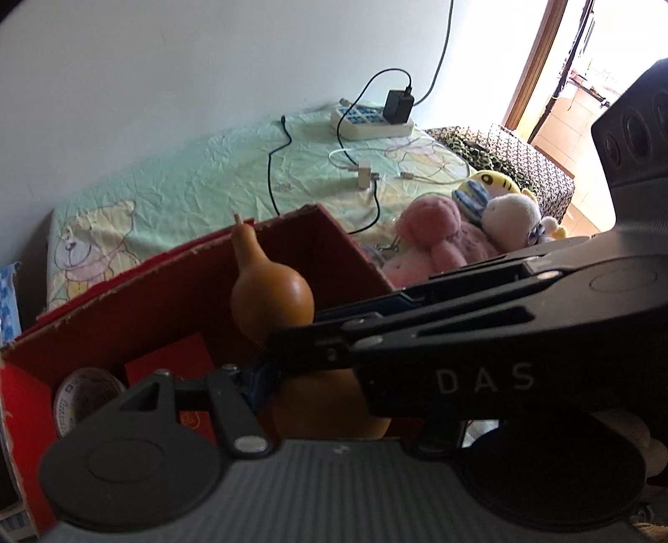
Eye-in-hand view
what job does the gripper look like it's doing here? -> It seems to be holding a gourd over an open red box, either putting it in or taking it out.
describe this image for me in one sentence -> A black gripper marked DAS holds a tan gourd at an open red box, with a pale green cloth, a power strip, cables and plush toys behind it.
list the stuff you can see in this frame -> A black gripper, a tan gourd, a red box, a roll of tape, a power strip with cables, a light green cartoon-print cloth and some plush toys.
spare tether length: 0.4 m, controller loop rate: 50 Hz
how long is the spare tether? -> 0.4 m
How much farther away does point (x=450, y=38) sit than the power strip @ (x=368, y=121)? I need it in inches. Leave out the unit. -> 4.0
